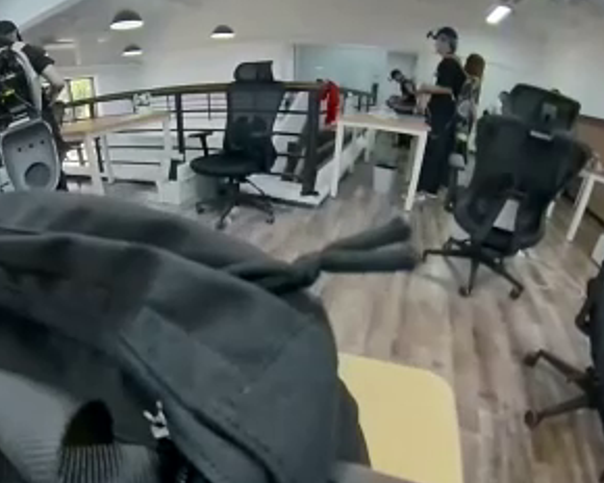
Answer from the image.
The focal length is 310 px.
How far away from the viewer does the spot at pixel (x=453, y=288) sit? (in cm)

around 186.9 cm

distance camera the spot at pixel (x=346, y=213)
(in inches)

around 109.4 in

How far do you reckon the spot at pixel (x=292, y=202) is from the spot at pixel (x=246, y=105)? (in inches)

around 35.4 in

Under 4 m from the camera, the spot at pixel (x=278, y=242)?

yes

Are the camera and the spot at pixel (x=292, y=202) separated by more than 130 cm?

yes

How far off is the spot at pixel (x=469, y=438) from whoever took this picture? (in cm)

around 98.3 cm

